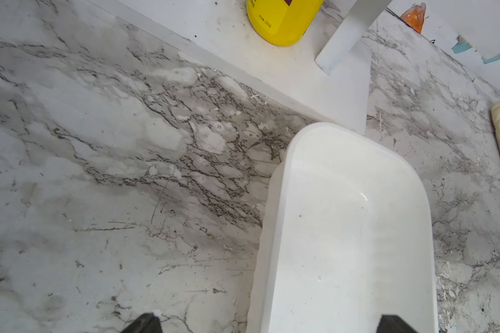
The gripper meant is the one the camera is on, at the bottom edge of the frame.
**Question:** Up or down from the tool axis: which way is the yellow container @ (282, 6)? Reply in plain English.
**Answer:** For pointing at the yellow container @ (282, 6), the required vertical shift in the gripper's frame is up.

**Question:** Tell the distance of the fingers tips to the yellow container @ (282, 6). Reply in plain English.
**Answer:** The yellow container lies roughly 25.3 cm from the fingertips.

